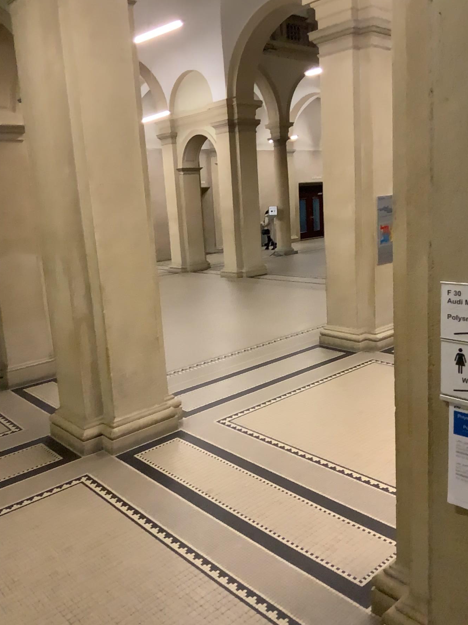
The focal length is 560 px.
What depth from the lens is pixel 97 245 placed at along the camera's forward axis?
16.0 ft

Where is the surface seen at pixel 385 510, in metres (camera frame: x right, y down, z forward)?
(1.03, 1.34, 3.80)

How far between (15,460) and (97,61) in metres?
3.47

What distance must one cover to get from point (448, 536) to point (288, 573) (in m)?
1.32

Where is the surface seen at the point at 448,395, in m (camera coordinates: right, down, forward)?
(0.81, 0.31, 2.11)

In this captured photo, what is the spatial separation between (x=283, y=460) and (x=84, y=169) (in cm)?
294

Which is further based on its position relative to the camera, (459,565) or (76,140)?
(76,140)

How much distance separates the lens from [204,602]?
3081 mm

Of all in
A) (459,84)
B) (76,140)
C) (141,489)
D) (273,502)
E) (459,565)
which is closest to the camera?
(459,84)

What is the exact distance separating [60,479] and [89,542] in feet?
3.05

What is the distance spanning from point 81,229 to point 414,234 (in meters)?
3.24

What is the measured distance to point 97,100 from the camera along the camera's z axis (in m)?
4.68

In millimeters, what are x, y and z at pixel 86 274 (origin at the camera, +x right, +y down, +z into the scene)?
(-1287, -335, 4859)

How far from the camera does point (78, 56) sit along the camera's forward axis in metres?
4.55

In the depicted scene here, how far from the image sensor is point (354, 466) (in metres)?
4.45

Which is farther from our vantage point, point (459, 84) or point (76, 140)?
point (76, 140)

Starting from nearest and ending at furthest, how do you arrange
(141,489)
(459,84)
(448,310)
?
(459,84) < (448,310) < (141,489)

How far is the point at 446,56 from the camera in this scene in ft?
6.20

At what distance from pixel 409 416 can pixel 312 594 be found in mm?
1226

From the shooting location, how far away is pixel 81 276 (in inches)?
191

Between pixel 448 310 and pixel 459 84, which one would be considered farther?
pixel 448 310

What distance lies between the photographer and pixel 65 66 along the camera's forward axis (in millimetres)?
4484

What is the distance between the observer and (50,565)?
347 cm
